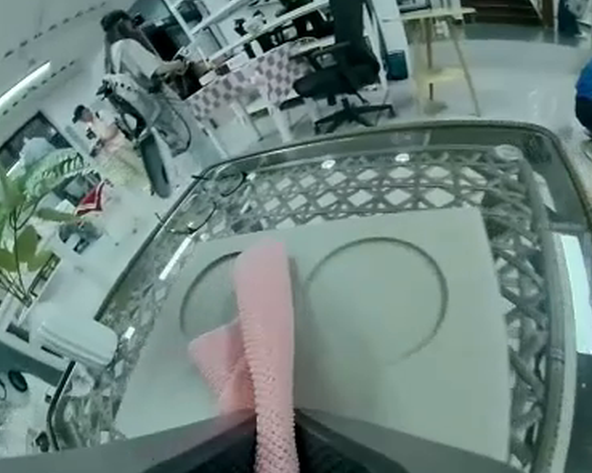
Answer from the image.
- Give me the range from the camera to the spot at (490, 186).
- Roughly 21.3 centimetres.
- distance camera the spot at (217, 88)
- Roughly 166.5 centimetres.
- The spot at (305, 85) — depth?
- Roughly 162.2 centimetres.
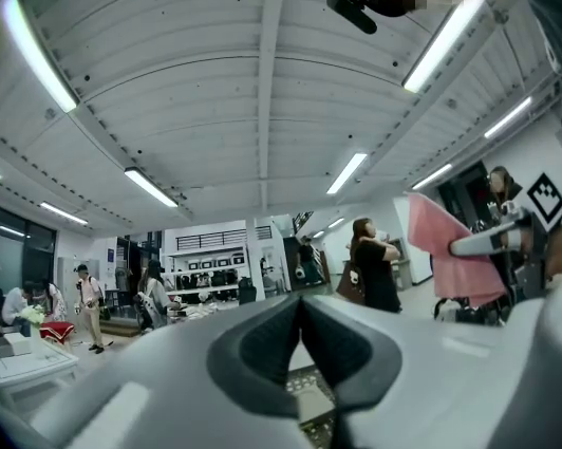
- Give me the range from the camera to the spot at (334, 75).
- Roughly 116.4 centimetres.
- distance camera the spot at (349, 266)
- Roughly 121.2 centimetres.
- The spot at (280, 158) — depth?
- Roughly 240.8 centimetres.
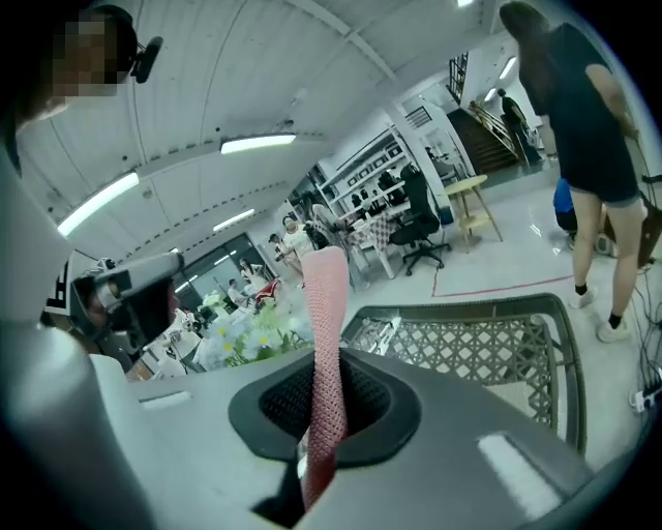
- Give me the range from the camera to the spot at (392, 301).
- Roughly 156.7 centimetres.
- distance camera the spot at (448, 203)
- Roughly 229.3 centimetres.
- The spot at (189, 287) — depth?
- Roughly 373.6 centimetres.
